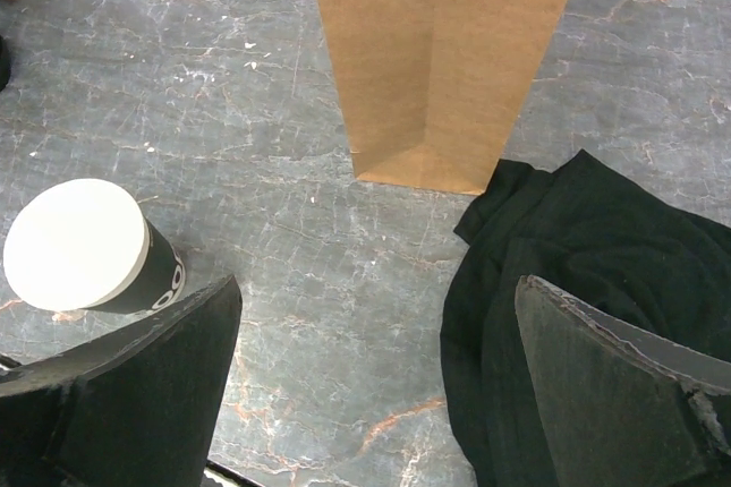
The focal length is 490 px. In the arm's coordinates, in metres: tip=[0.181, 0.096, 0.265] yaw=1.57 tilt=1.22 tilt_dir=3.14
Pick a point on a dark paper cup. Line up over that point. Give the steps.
Dark paper cup: at (92, 261)
Going straight down, the gripper lands at: (381, 358)
Gap right in the picture ≈ -0.184 m
Gap up in the picture ≈ 0.051 m
Picture right, in the arm's axes = (cos(yaw), sin(yaw)) = (cos(1.57), sin(1.57)) = (0.001, 1.000)
Picture up, in the arm's axes = (-sin(yaw), cos(yaw)) = (-1.000, 0.001)
Move = gap right × picture right + gap up × picture up = -0.184 × (0.001, 1.000) + 0.051 × (-1.000, 0.001) = (-0.051, -0.184) m
New position = tip + move = (0.181, 0.096) + (-0.051, -0.184) = (0.130, -0.088) m
Length of the move = √((-0.051)² + (-0.184)²) = 0.191 m
Lined up before moving (within 0.02 m)? 0.191 ≥ 0.02, so no
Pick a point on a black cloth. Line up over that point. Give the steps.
Black cloth: at (706, 283)
Going straight down, the gripper lands at: (381, 358)
Gap right in the picture ≈ 0.227 m
Gap up in the picture ≈ 0.043 m
Picture right, in the arm's axes = (cos(yaw), sin(yaw)) = (cos(1.57), sin(1.57)) = (0.001, 1.000)
Picture up, in the arm's axes = (-sin(yaw), cos(yaw)) = (-1.000, 0.001)
Move = gap right × picture right + gap up × picture up = 0.227 × (0.001, 1.000) + 0.043 × (-1.000, 0.001) = (-0.043, 0.227) m
New position = tip + move = (0.181, 0.096) + (-0.043, 0.227) = (0.138, 0.323) m
Length of the move = √((-0.043)² + 0.227²) = 0.231 m
Lined up before moving (within 0.02 m)? 0.231 ≥ 0.02, so no
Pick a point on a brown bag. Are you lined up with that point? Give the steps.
Brown bag: at (439, 23)
Going straight down, the gripper lands at: (381, 358)
Gap right in the picture ≈ 0.031 m
Gap up in the picture ≈ 0.153 m
Picture right, in the arm's axes = (cos(yaw), sin(yaw)) = (cos(1.57), sin(1.57)) = (0.001, 1.000)
Picture up, in the arm's axes = (-sin(yaw), cos(yaw)) = (-1.000, 0.001)
Move = gap right × picture right + gap up × picture up = 0.031 × (0.001, 1.000) + 0.153 × (-1.000, 0.001) = (-0.153, 0.031) m
New position = tip + move = (0.181, 0.096) + (-0.153, 0.031) = (0.028, 0.127) m
Length of the move = √((-0.153)² + 0.031²) = 0.156 m
Lined up (within 0.02 m)? 0.156 ≥ 0.02, so no
